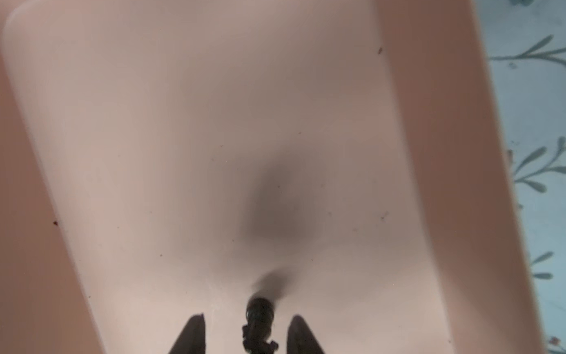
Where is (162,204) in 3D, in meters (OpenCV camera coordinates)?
(-0.058, 0.012, 0.124)

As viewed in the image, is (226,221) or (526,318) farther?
(226,221)

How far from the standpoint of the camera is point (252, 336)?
0.110 m

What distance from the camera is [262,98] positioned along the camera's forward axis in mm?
119

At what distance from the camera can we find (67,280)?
124mm

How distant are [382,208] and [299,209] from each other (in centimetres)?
3.5

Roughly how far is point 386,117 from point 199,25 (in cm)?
8.8

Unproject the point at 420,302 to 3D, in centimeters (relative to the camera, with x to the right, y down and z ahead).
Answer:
(5.9, 5.1, 13.1)

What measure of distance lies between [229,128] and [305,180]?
0.130ft

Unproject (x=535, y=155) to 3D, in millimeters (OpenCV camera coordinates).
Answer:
(100, -8, 125)

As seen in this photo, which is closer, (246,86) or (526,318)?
(526,318)

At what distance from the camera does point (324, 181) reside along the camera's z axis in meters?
0.123

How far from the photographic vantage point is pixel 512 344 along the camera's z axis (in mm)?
100

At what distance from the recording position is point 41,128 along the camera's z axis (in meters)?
0.120

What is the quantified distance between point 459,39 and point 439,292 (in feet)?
0.316

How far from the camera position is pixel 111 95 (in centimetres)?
11.8

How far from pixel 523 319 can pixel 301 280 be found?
73 mm

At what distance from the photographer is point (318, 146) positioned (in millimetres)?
122

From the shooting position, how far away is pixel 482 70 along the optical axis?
0.263ft

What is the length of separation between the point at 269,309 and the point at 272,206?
44 mm
